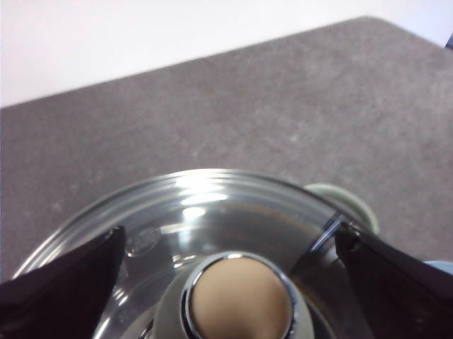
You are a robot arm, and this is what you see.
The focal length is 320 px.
### fingertips to the knob seen at (240, 300) under 0.6 inches?
A) Yes B) No
B

